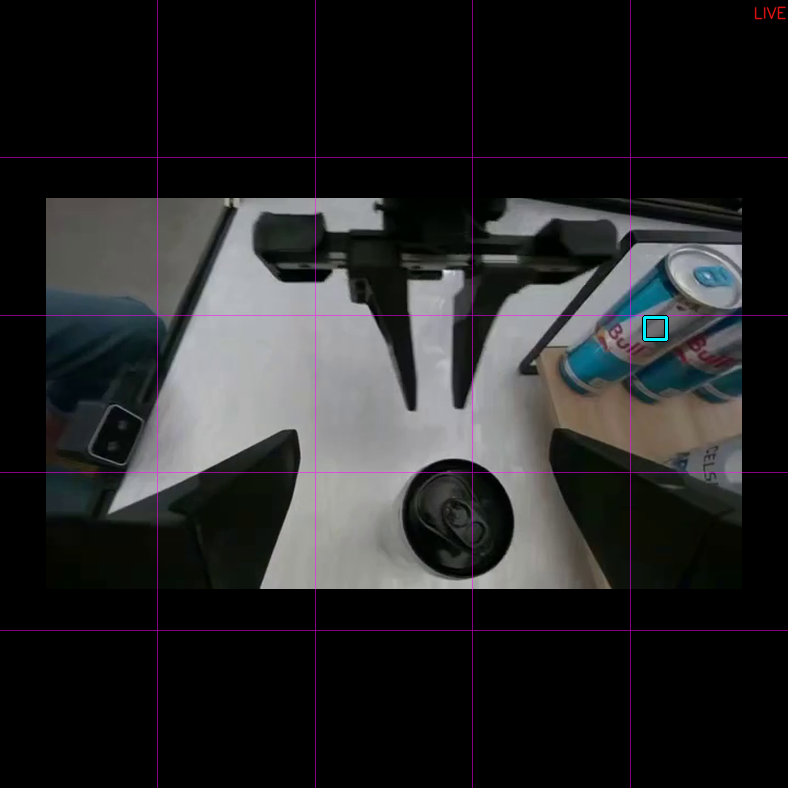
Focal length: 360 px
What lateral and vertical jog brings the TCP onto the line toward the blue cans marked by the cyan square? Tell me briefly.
Move 16.8 centimetres to the right and 1.4 centimetres up.

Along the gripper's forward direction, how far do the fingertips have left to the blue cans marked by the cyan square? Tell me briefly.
Approx. 14.2 centimetres.

